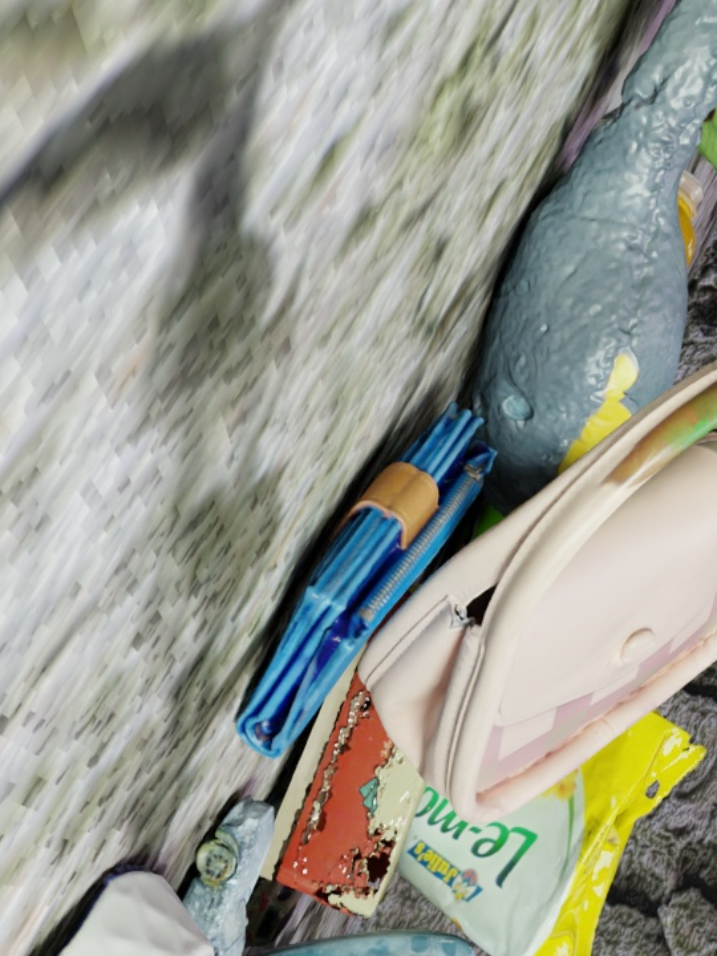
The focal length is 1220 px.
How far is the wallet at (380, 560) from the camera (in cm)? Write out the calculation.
Opposite edges: (481, 416), (239, 737)
Actual size ≈ 16.3 cm
Size in the image = sqrt((481 - 239)^2 + (737 - 416)^2) = 402 px
Distance from the camera = focal length * actual size / size in the image = 1220 * 16.3 / 402 = 49.5 cm
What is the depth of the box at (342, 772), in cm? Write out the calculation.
Opposite edges: (355, 658), (267, 879)
Actual size ≈ 12.8 cm
Size in the image = sqrt((355 - 267)^2 + (879 - 658)^2) = 238 px
Distance from the camera = focal length * actual size / size in the image = 1220 * 12.8 / 238 = 65.6 cm
